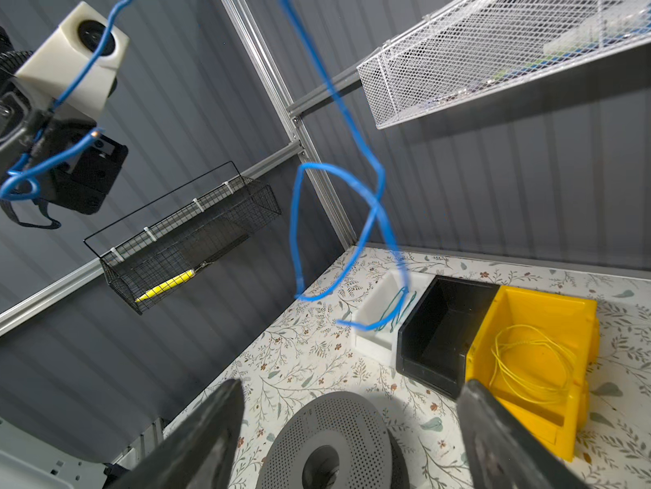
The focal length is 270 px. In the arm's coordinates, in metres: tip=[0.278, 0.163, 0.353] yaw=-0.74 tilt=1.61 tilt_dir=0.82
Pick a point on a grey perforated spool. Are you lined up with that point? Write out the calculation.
Grey perforated spool: at (326, 440)
Spot straight below the gripper: below the picture
Gap right in the picture ≈ -0.155 m
Gap up in the picture ≈ 0.175 m
Picture right, in the arm's axes = (cos(yaw), sin(yaw)) = (cos(-0.74), sin(-0.74)) = (0.738, -0.674)
Picture up, in the arm's axes = (-sin(yaw), cos(yaw)) = (0.674, 0.738)
Move = gap right · picture right + gap up · picture up = -0.155 · (0.738, -0.674) + 0.175 · (0.674, 0.738) = (0.004, 0.234) m
New position = tip + move = (0.278, 0.163) + (0.004, 0.234) = (0.282, 0.397) m
Length of the move = √(0.004² + 0.234²) = 0.234 m
Lined up (within 0.02 m)? 0.234 ≥ 0.02, so no
